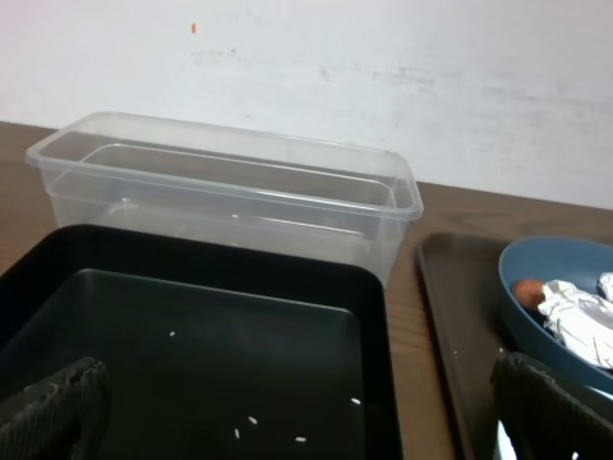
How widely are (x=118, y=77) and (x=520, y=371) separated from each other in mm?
623

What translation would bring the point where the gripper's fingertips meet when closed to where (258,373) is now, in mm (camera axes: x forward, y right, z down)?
(194, -31, 66)

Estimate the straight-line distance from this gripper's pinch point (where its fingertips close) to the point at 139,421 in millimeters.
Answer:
199

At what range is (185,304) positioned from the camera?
33.6 cm

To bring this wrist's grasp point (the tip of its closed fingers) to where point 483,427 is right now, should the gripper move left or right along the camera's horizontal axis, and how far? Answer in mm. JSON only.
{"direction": "right", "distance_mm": 120}

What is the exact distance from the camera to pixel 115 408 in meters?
0.253

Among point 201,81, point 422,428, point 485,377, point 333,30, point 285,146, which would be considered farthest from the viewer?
point 201,81

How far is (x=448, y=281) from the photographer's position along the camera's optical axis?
0.412m

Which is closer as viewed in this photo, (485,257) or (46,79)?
(485,257)

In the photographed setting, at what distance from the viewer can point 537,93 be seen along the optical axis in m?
0.545

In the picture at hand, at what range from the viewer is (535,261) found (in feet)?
1.378

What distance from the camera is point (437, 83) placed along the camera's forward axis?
54.6 centimetres

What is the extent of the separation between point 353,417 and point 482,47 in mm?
472

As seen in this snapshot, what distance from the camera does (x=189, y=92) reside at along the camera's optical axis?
0.575 metres

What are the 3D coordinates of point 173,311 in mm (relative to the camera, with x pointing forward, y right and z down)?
(328, -106, 65)

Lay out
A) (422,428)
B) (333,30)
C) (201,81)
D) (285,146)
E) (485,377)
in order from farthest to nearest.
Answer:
(201,81) > (333,30) > (285,146) > (485,377) > (422,428)

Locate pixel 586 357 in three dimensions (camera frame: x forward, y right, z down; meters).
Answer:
(0.322, 0.217, 0.099)

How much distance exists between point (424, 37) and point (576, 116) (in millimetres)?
235

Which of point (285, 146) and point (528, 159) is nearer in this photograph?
point (285, 146)

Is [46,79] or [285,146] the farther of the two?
[46,79]

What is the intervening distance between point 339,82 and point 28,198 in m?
0.399

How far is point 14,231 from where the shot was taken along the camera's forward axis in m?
0.394

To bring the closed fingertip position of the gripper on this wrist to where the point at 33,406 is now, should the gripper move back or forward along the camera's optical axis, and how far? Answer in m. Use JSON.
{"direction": "back", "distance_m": 0.023}

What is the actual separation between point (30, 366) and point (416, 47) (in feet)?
1.715

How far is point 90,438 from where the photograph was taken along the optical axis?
8.9cm

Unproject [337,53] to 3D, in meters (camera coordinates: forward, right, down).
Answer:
(0.536, 0.040, -0.229)

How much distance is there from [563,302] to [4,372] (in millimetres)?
411
